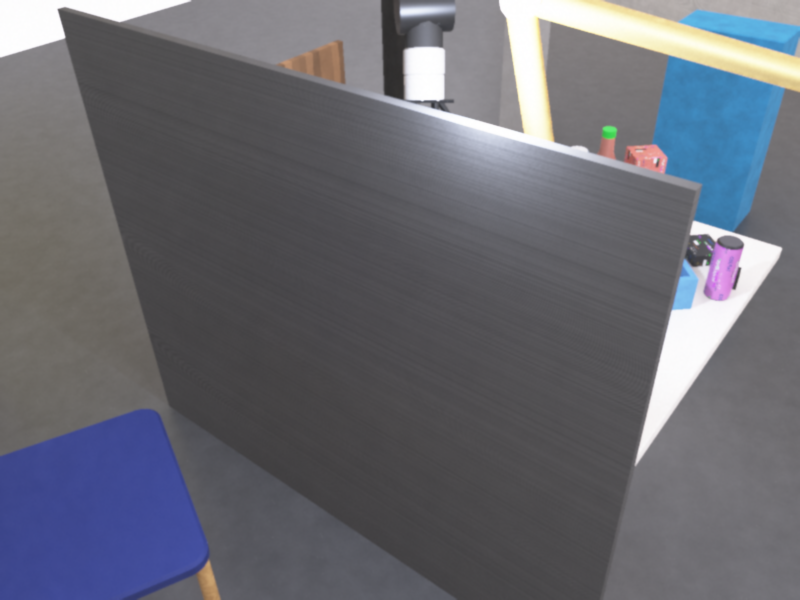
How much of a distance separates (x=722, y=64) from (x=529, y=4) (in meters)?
0.30

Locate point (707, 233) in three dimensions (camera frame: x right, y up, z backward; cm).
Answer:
(70.5, 15.2, -174.1)

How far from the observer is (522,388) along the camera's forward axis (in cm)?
126.1

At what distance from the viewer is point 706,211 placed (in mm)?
3009

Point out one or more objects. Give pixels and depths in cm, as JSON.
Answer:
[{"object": "box", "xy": [700, 250], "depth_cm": 168.5}]

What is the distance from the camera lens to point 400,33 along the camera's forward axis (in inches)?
52.37

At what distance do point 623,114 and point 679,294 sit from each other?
2.65 meters

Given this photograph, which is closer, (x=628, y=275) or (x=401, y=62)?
(x=628, y=275)

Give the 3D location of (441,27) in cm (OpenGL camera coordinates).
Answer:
(7.2, 47.6, -132.7)

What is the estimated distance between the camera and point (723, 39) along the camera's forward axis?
3.644ft

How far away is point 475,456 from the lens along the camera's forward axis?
4.710 ft

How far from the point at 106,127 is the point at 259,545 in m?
1.06

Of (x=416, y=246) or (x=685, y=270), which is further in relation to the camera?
(x=685, y=270)

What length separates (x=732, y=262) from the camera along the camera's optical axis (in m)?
1.52

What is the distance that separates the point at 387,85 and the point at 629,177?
0.80 m

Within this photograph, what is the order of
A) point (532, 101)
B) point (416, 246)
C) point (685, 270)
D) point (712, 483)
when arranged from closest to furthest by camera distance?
1. point (532, 101)
2. point (416, 246)
3. point (685, 270)
4. point (712, 483)

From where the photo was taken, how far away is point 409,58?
1.33 metres

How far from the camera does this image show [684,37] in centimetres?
110.3
